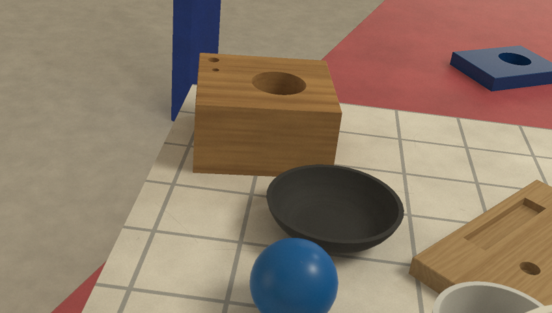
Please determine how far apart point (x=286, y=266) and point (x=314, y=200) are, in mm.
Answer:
114 millimeters
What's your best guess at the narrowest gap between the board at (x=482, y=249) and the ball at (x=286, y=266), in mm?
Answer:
57 millimeters
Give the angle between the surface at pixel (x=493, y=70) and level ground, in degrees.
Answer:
0°
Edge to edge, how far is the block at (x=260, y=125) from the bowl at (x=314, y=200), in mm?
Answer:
17 millimeters
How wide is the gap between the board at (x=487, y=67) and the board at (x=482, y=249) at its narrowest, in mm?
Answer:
167 millimeters
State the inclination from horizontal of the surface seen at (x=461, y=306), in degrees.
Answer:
86°
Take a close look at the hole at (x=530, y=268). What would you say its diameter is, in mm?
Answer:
11 millimeters
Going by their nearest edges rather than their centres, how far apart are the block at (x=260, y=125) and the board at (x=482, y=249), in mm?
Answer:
92 millimeters
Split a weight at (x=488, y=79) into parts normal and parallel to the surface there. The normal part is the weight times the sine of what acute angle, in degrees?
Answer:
0°
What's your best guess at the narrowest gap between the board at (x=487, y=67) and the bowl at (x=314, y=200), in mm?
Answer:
236 millimeters
